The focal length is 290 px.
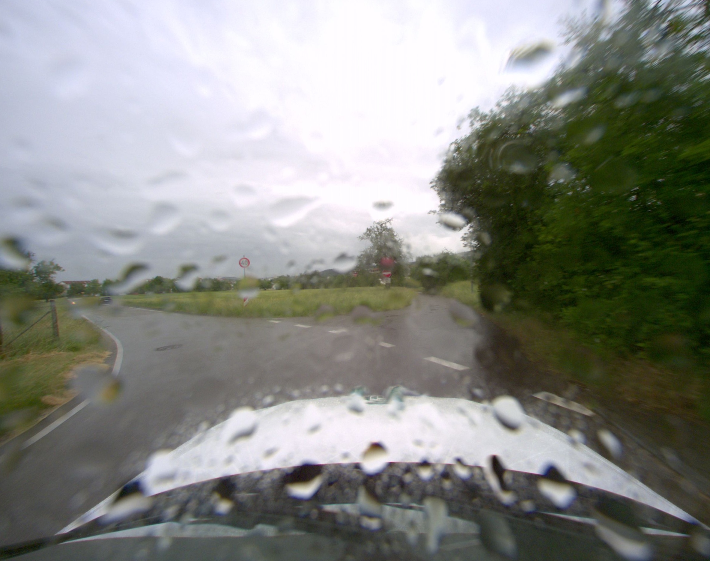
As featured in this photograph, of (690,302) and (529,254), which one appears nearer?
(690,302)

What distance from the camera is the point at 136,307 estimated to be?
3483cm

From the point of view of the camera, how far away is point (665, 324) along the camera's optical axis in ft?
10.4

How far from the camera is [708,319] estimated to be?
3.07m

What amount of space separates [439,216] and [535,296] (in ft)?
14.8

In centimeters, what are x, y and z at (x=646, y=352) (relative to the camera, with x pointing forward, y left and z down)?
(380, -409, 99)

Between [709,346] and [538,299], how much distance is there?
162 inches

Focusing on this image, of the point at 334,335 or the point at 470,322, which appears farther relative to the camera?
the point at 470,322

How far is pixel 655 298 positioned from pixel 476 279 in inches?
338

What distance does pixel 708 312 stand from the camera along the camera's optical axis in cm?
307

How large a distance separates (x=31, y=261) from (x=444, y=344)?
58.0 metres

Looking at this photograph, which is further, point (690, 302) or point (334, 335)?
point (334, 335)

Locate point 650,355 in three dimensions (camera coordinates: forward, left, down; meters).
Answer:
(3.65, -3.98, 0.99)

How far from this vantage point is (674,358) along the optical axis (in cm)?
339

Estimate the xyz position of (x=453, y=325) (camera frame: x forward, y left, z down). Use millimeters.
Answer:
(10044, -3494, 1557)

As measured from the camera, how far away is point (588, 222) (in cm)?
406

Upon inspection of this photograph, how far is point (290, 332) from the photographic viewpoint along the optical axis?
980 cm

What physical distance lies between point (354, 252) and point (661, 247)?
55.7ft

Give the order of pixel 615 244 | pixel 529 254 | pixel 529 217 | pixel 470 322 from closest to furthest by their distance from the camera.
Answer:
pixel 615 244, pixel 529 217, pixel 529 254, pixel 470 322

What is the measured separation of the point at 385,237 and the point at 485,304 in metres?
26.6

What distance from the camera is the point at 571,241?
200 inches

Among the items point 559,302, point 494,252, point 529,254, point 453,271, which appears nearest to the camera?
point 559,302

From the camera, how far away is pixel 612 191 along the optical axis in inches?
155
